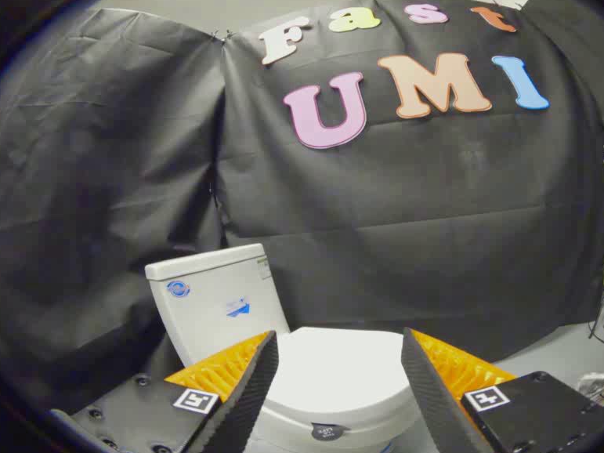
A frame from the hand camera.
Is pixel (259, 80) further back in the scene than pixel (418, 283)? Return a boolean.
true
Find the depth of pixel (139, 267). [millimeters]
Estimated at 665 mm.
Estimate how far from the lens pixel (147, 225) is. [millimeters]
Somewhere near 715 mm.
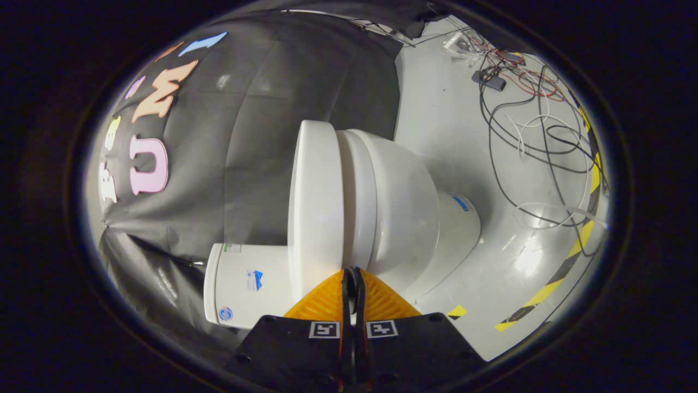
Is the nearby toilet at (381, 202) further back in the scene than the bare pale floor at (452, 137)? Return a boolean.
false
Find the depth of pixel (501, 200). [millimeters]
Estimated at 305 mm.
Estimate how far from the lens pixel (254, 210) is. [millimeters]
Somewhere near 637 mm.
